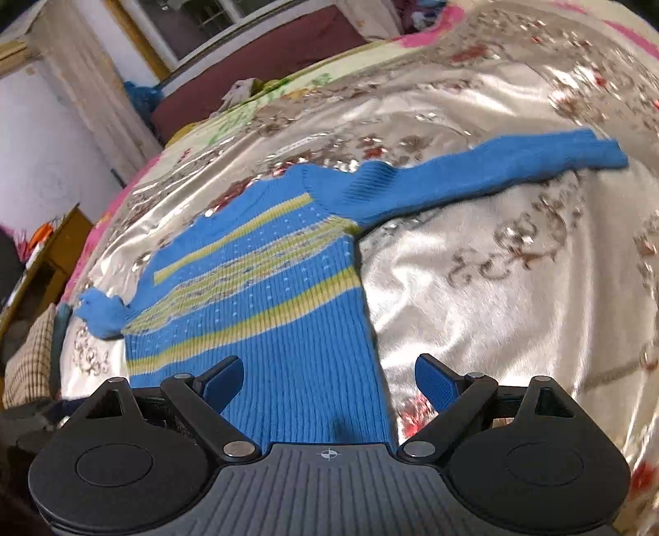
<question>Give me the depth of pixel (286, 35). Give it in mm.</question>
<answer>Approximately 1470 mm.</answer>
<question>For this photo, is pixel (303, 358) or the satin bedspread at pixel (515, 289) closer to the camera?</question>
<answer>The satin bedspread at pixel (515, 289).</answer>
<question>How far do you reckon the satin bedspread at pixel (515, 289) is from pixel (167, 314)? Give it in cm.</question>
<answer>Approximately 37.8 cm.</answer>
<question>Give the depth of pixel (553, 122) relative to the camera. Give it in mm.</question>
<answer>Approximately 281 mm.</answer>
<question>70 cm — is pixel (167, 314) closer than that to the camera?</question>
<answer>Yes.</answer>
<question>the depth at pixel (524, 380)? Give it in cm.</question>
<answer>Approximately 15.5 cm.</answer>
